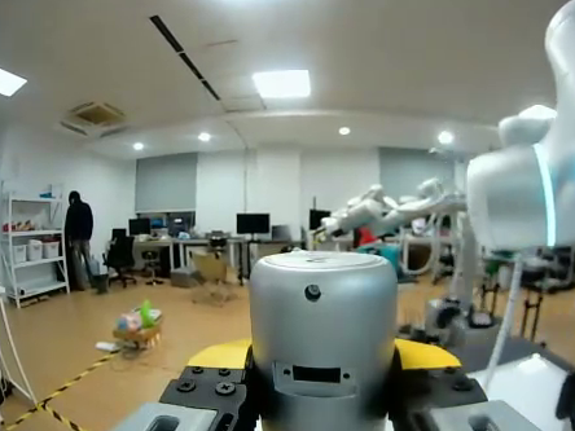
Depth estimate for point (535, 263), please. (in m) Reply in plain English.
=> Maybe 1.38 m.
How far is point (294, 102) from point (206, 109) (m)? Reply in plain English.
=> Estimated: 1.23 m.
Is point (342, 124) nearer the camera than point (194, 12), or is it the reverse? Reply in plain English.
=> Point (194, 12).
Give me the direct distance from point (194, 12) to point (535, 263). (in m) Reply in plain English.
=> 3.21 m
